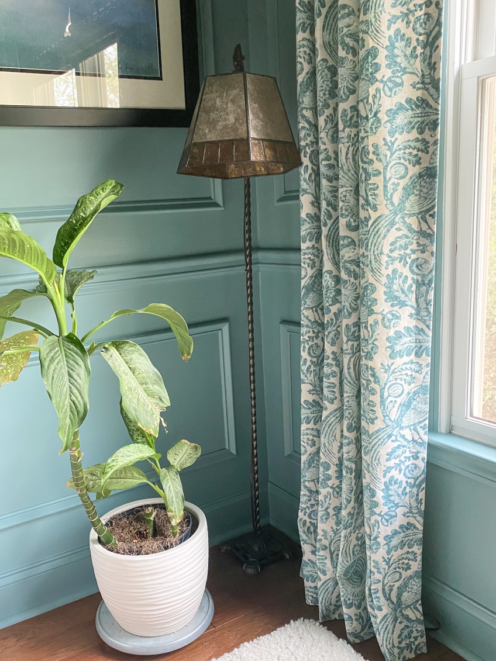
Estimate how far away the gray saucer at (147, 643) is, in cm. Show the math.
Opposite edges: (95, 627), (213, 615)
True size ≈ 32.8 cm
Size in pixels = √((213 − 95)² + (627 − 615)²) = 119 px
Focal length ≈ 600 px
Distance = focal length × true size / size in pixels = 600 × 32.8 / 119 = 165.4 cm
